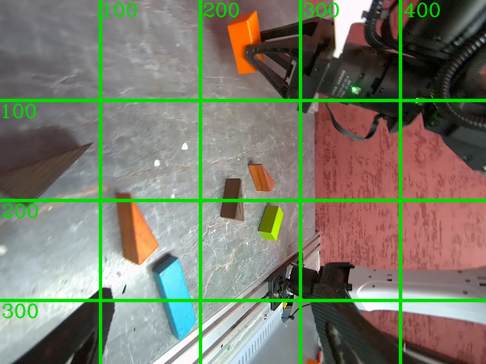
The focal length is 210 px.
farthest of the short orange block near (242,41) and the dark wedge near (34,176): The short orange block.
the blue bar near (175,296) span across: 34 millimeters.
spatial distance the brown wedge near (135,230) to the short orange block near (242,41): 250 millimeters.
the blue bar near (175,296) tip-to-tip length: 97 millimeters.
